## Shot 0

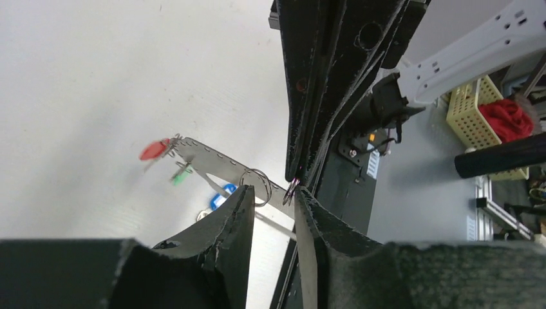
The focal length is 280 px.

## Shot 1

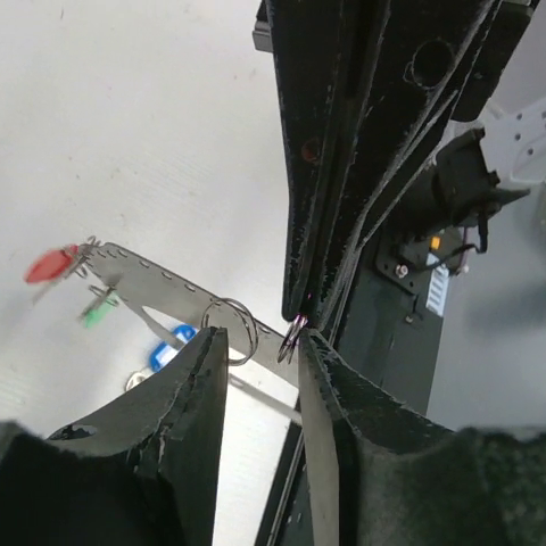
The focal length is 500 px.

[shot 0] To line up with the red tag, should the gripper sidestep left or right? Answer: Left
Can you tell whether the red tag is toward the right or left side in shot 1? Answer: Left
